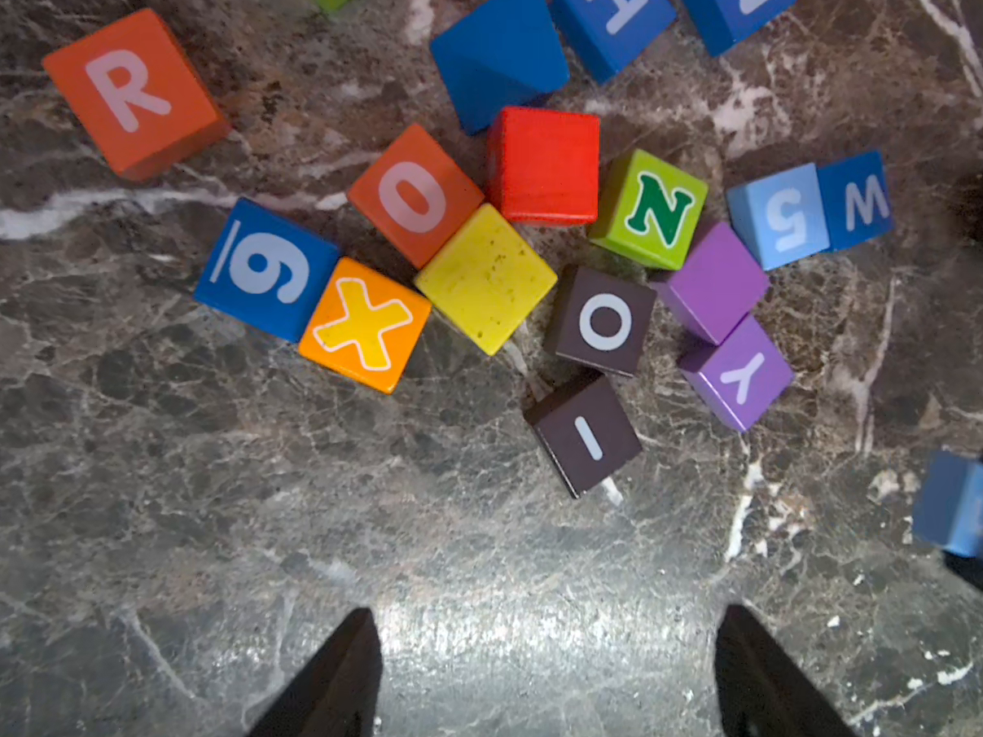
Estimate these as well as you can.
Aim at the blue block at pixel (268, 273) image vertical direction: Up.
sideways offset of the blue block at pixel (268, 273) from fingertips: 3.0 in left.
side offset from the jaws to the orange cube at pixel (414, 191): 1.5 in left.
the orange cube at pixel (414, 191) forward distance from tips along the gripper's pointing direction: 3.9 in.
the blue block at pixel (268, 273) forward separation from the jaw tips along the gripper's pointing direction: 3.2 in.
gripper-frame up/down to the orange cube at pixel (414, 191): 1.9 in up.
